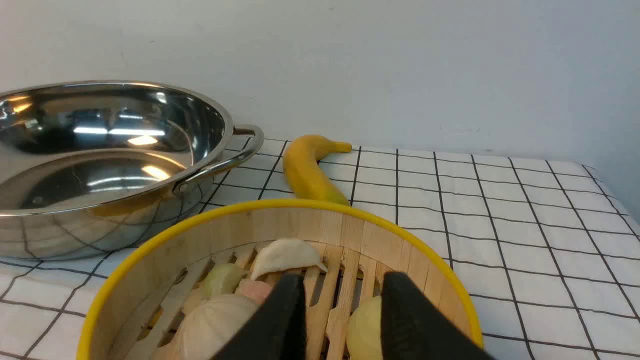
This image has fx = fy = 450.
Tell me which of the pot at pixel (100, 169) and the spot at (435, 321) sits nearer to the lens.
Pretty sure it's the spot at (435, 321).
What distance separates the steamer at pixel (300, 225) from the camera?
About 377 mm from the camera.
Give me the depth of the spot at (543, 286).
The camera is 380 mm from the spot at (543, 286).
